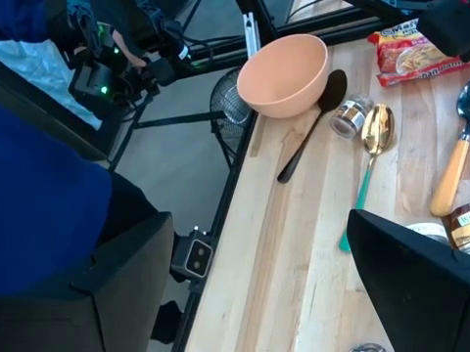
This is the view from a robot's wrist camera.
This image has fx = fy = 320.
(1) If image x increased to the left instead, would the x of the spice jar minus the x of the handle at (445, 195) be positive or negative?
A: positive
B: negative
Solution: A
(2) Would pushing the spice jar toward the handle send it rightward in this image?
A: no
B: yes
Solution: B
